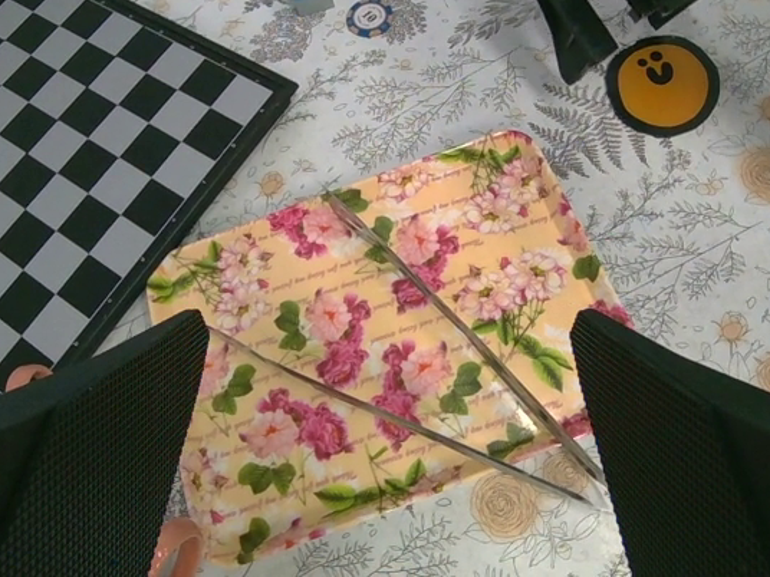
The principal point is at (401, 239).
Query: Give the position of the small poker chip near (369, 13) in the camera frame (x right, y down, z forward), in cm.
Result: (-2.6, -19.2, 52.5)
